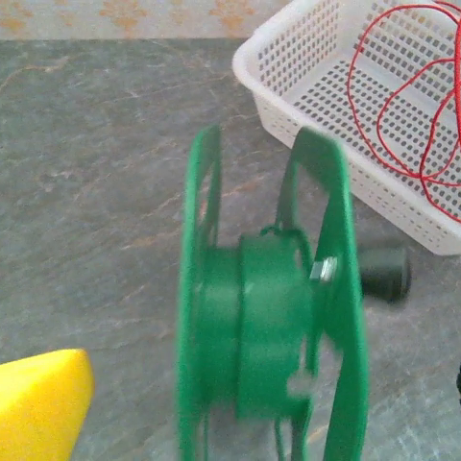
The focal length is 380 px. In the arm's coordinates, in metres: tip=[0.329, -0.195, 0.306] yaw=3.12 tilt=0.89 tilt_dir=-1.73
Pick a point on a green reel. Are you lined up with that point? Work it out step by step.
Green reel: at (259, 343)
Going straight down, the gripper lands at: (225, 396)
Offset right in the picture ~ 0.007 m
Offset up in the picture ~ 0.019 m
Picture right, in the arm's axes = (cos(yaw), sin(yaw)) = (cos(3.12), sin(3.12)) = (-1.000, 0.022)
Picture up, in the arm's axes = (-sin(yaw), cos(yaw)) = (-0.022, -1.000)
Move = offset right * picture right + offset up * picture up = 0.007 * (-1.000, 0.022) + 0.019 * (-0.022, -1.000) = (-0.007, -0.019) m
Goal = tip + move = (0.329, -0.195) + (-0.007, -0.019) = (0.322, -0.214) m
Length of the move = sqrt((-0.007)**2 + (-0.019)**2) = 0.02025 m
Lined up (within 0.02 m)? 0.02025 >= 0.02, so no
